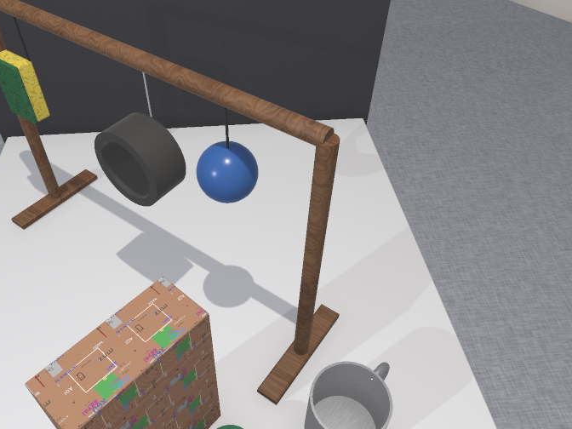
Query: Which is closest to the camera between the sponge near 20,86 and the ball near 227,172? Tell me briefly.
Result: Going with the ball.
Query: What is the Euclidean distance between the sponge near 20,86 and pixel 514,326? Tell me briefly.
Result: Roughly 144.7 cm in a straight line.
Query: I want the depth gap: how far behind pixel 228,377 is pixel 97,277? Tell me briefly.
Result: My estimate is 10.2 cm.
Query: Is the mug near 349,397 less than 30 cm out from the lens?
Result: no
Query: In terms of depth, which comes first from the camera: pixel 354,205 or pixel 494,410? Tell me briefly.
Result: The nearer one is pixel 354,205.
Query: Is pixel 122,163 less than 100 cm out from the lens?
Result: yes
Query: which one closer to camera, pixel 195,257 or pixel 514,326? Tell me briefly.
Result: Pixel 195,257 is nearer the lens.
